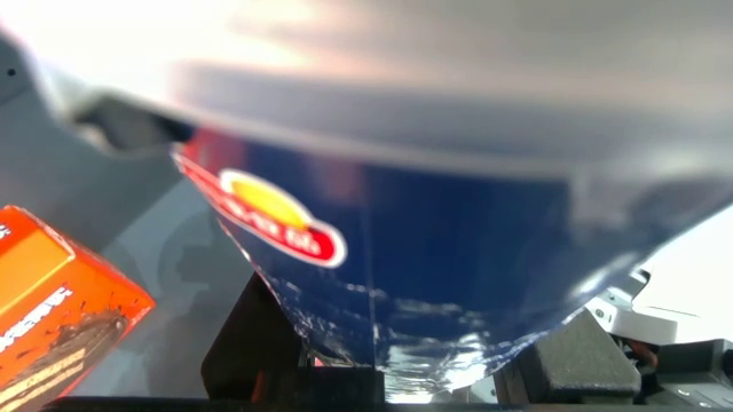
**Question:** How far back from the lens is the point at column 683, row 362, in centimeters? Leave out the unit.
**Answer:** 24.8

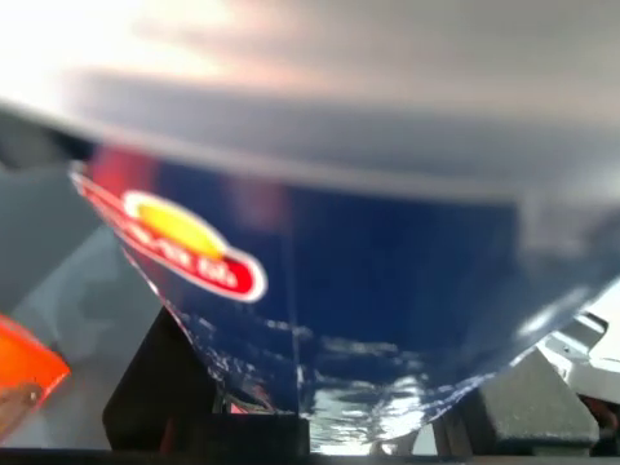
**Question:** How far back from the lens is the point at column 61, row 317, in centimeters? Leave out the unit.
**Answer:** 26.3

